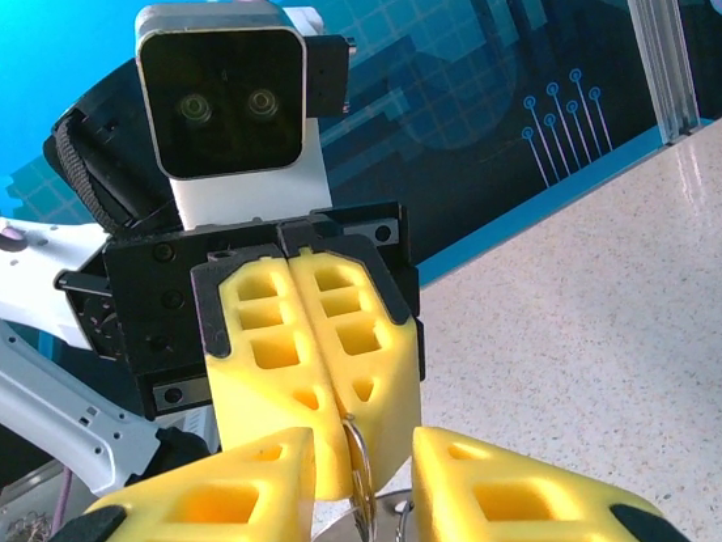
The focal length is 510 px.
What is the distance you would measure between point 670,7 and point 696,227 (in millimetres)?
322

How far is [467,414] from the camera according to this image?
0.517m

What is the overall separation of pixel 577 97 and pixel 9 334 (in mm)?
744

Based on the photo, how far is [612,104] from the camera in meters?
0.748

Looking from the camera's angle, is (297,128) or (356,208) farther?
(356,208)

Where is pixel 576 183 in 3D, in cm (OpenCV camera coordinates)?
(32.0, -12.9, 76.0)

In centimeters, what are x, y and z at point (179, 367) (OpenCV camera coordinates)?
(-6.1, 3.2, 17.1)

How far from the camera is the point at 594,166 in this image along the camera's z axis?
2.529ft

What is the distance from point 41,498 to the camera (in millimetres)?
780

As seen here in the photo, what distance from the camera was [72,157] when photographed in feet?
0.698

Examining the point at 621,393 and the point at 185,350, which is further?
the point at 621,393

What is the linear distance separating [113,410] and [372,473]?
0.419 m

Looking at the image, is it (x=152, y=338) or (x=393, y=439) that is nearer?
(x=393, y=439)

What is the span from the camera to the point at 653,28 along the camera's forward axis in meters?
0.689

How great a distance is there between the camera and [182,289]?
0.517 feet

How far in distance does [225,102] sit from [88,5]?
0.575 metres

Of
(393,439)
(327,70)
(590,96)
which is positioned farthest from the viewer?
(590,96)

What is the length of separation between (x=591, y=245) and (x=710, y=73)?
30.5cm

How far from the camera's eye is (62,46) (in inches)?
22.98

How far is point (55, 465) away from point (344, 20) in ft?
2.699

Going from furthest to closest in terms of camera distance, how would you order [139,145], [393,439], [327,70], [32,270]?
[32,270]
[139,145]
[327,70]
[393,439]

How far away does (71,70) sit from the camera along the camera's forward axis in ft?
1.957

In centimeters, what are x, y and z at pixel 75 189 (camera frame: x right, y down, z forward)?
(-13.2, -3.8, 23.3)
